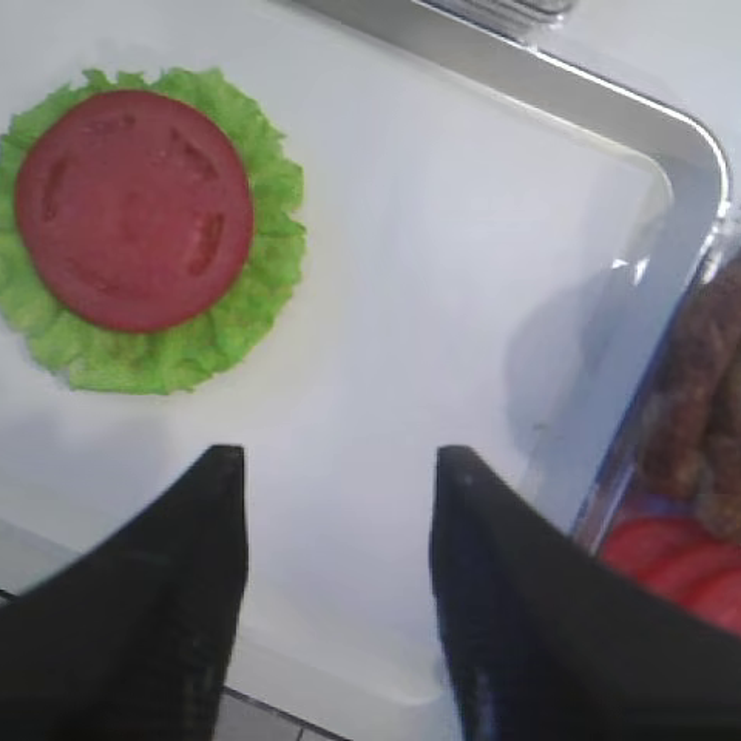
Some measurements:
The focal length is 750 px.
How broad is the red round slice at (x=133, y=196)?
A. 8 centimeters
B. 5 centimeters
=> A. 8 centimeters
Let's figure out how wide the lettuce is.
A. 12 centimeters
B. 7 centimeters
C. 4 centimeters
=> A. 12 centimeters
What is the depth value of the red round slice at (x=133, y=196)?
A. 26 centimeters
B. 38 centimeters
C. 18 centimeters
D. 12 centimeters
=> A. 26 centimeters
need distance the lettuce at (x=96, y=358) to the red round slice at (x=133, y=196)
A. 6 centimeters
B. 1 centimeter
C. 13 centimeters
D. 3 centimeters
=> A. 6 centimeters
